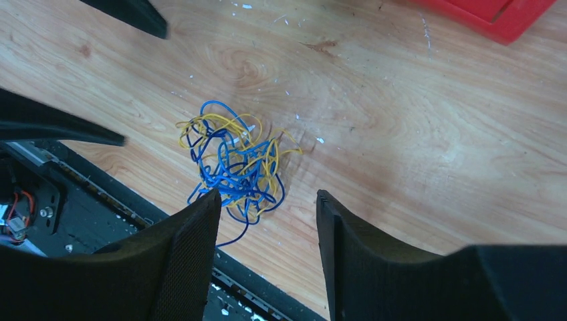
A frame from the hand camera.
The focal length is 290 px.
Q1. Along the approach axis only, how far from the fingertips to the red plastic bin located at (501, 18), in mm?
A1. 69 millimetres

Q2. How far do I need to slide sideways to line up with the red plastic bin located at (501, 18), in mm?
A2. 119 millimetres right

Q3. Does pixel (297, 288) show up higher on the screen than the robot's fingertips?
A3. no

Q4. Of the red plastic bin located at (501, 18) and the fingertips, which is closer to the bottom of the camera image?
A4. the fingertips

